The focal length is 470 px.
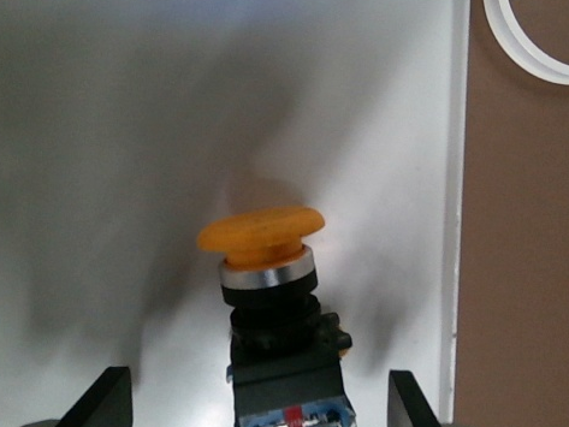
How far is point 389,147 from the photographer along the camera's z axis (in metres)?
0.163

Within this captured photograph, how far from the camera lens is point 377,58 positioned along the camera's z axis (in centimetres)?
15.9

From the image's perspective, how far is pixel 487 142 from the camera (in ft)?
1.249

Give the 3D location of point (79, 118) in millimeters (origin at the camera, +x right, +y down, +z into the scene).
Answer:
(-64, -30, 148)

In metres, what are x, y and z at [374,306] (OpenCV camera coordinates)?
(0.032, 0.033, 0.166)

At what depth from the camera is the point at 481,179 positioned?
0.382m

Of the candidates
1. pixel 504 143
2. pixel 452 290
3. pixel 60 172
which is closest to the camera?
pixel 60 172

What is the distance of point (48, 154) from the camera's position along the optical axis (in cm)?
14.8

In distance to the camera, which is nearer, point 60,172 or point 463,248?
point 60,172

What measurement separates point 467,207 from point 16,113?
33.5 centimetres

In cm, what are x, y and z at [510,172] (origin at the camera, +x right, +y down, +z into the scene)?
(18.9, -3.4, 38.3)

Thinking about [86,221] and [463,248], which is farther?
[463,248]

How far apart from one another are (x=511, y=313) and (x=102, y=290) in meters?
0.355

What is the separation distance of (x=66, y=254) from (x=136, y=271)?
0.023 m

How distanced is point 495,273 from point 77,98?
35.4cm

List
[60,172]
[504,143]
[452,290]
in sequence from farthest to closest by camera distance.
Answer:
[504,143], [452,290], [60,172]

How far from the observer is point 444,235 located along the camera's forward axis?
0.168 metres

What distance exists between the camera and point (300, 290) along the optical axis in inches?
5.42

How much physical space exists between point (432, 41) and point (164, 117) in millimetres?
95

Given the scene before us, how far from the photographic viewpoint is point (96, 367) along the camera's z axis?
0.504 ft

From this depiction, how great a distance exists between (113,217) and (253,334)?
5.9cm

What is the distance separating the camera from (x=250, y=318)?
0.138m

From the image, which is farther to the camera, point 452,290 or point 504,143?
point 504,143
